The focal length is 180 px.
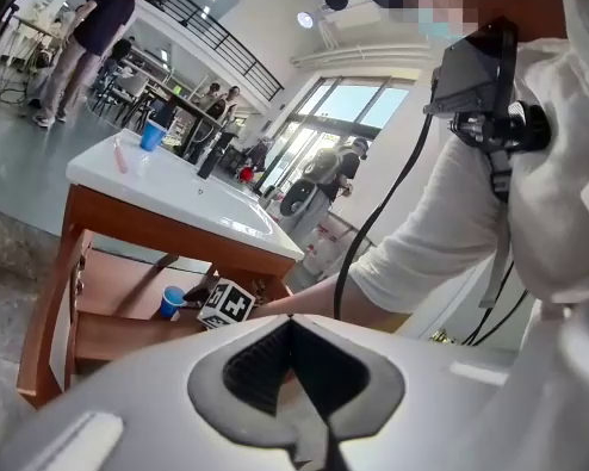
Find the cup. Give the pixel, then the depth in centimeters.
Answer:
(172, 302), 42.9 centimeters

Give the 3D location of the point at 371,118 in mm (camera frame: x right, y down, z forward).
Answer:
(1652, -2474, 3238)

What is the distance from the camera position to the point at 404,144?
7.966ft

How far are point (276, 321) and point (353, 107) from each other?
15.910ft

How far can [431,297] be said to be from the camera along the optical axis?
180.9cm

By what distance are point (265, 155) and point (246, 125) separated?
1884 millimetres

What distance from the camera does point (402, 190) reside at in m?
2.319

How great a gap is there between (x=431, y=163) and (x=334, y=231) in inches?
69.09

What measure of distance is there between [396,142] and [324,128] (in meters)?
2.015

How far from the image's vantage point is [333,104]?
4018 mm

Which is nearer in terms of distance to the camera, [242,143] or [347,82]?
[347,82]

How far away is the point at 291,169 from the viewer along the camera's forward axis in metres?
4.237

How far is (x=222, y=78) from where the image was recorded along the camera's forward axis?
3934mm

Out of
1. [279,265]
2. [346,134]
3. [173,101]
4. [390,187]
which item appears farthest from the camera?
[346,134]

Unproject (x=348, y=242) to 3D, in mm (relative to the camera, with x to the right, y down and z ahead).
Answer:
(677, 92, 2200)

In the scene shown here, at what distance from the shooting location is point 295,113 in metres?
4.800

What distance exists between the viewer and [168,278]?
556 millimetres

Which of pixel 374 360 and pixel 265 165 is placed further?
pixel 265 165
